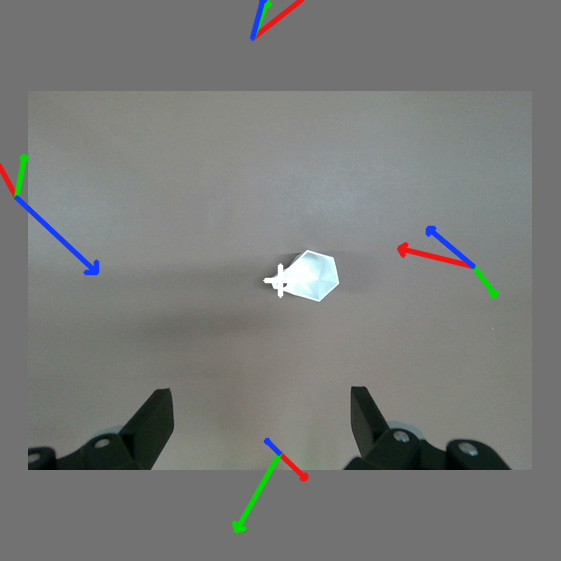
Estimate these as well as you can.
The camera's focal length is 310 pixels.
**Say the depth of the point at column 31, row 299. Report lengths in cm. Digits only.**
60.8

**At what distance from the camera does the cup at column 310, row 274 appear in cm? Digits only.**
56.7

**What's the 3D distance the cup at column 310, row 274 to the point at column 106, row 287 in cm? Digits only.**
40.6

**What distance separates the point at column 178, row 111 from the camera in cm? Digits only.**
54.7

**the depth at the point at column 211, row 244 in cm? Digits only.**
58.8

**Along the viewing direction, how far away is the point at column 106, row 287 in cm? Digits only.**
60.3

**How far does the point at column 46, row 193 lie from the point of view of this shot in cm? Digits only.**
57.2

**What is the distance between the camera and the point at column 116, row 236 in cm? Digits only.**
58.6

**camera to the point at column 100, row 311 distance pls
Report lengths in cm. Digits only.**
61.1

